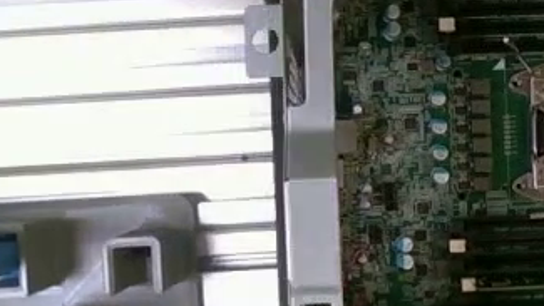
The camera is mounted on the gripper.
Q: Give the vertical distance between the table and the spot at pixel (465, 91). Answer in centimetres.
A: approx. 1.8 centimeters
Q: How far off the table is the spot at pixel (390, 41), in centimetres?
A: approx. 1.8 centimeters
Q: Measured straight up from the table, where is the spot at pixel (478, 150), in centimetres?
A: approx. 2.3 centimeters
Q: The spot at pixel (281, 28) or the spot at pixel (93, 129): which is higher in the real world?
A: the spot at pixel (281, 28)
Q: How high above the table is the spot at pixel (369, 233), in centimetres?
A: approx. 1.8 centimeters
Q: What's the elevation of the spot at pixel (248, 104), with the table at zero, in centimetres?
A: approx. 0.0 centimeters
